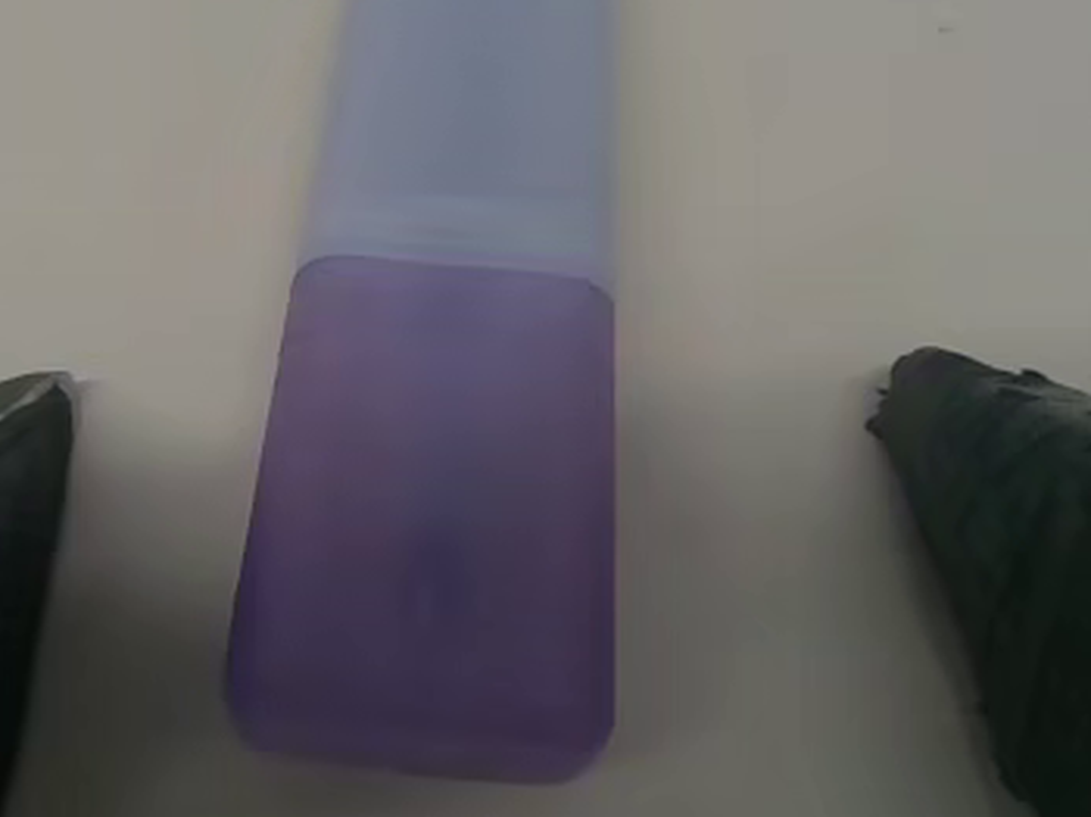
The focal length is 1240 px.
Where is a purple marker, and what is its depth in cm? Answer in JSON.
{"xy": [422, 628], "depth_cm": 8.0}
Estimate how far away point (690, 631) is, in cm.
9.5
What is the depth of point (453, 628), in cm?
8.0
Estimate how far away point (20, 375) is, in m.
0.10
